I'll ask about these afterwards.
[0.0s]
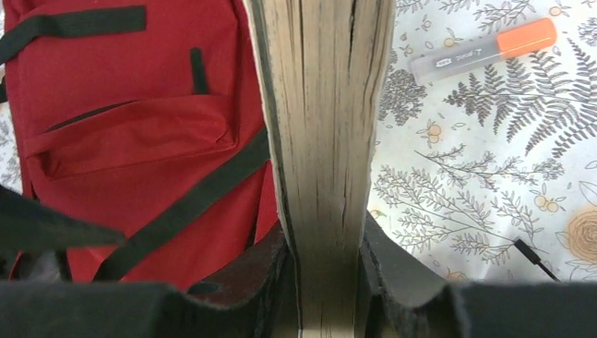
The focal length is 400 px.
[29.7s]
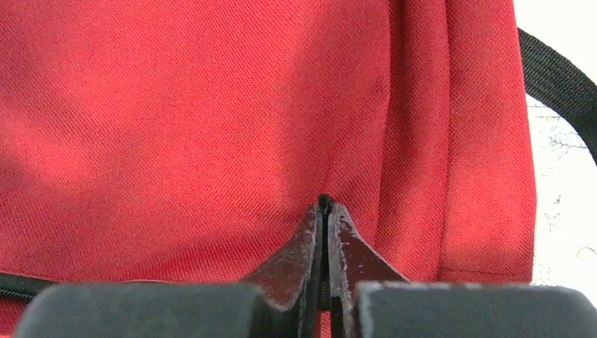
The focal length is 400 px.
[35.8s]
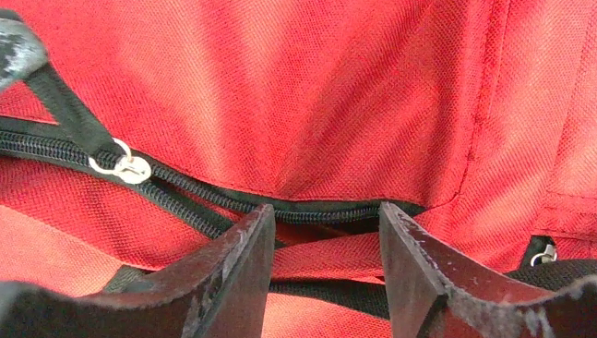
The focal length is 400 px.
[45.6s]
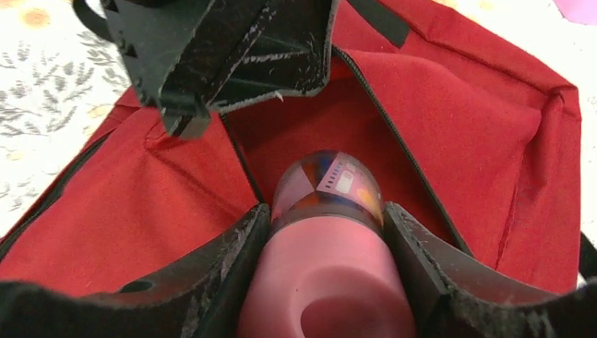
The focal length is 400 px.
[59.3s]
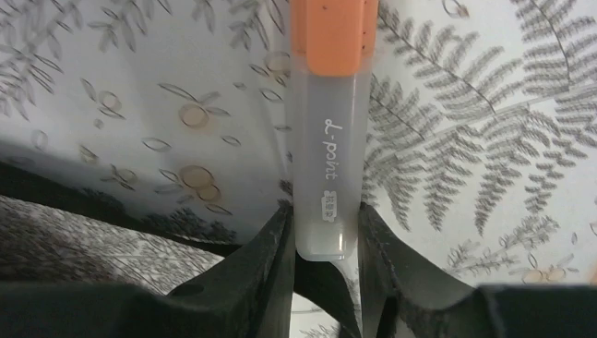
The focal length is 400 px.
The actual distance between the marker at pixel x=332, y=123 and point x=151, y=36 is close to 6.0 centimeters.
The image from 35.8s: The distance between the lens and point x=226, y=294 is 8.2 centimeters.
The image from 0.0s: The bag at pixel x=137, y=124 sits 38.5 centimeters from the camera.
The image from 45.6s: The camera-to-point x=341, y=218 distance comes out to 10.6 centimeters.
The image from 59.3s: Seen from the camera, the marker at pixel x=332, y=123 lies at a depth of 12.3 centimeters.
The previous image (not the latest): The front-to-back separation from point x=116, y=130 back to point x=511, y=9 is 20.2 centimeters.
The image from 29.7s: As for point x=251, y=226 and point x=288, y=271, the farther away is point x=251, y=226.
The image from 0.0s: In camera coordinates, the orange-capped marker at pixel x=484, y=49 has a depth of 32.8 centimeters.
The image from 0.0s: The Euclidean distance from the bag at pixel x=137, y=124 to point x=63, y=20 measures 15.0 centimeters.
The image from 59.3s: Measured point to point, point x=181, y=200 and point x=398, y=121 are 8.4 centimeters apart.
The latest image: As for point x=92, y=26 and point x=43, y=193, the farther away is point x=43, y=193.
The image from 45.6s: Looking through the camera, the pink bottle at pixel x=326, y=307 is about 8.6 centimeters away.
